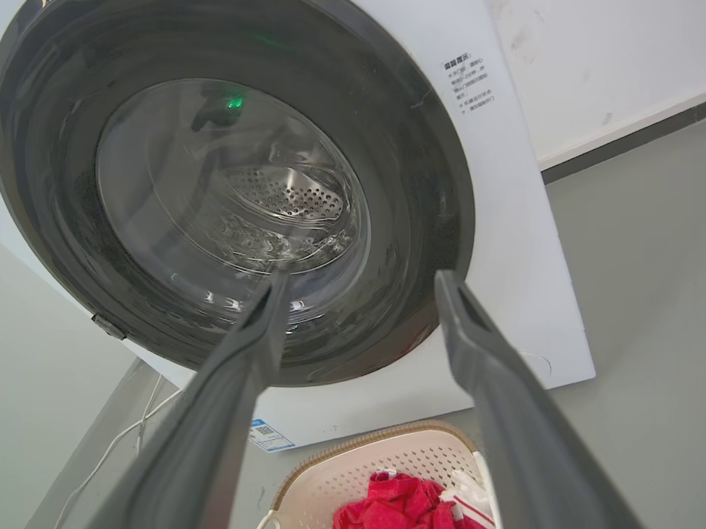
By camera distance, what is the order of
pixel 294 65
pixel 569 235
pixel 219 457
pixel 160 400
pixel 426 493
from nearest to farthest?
pixel 219 457 < pixel 294 65 < pixel 426 493 < pixel 569 235 < pixel 160 400

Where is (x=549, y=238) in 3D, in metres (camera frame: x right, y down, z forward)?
(0.214, -0.028, 0.394)

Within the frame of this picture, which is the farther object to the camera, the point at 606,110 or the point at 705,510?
the point at 606,110

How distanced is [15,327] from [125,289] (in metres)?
0.909

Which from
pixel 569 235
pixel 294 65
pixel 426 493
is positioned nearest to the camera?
pixel 294 65

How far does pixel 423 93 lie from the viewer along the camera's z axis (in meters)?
0.270

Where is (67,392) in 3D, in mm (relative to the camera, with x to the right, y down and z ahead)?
(-889, 398, 1132)

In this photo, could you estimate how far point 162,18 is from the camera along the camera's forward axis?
0.876ft

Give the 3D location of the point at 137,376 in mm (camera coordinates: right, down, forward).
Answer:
(-789, 410, 1345)

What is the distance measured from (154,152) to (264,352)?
1.284ft

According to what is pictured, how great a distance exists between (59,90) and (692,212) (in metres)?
0.985

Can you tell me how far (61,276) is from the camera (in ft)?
1.470

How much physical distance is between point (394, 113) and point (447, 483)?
20.63 inches

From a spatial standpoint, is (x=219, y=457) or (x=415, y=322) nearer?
(x=219, y=457)

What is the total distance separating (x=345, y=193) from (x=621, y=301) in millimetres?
549

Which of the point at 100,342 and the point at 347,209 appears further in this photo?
the point at 100,342

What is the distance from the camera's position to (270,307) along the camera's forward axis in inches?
3.94

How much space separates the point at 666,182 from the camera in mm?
768

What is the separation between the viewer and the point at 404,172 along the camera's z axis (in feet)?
1.050

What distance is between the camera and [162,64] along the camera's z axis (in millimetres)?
299

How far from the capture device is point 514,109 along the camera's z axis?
0.318m

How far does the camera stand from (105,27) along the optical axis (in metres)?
0.276

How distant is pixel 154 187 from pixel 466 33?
36.9 cm
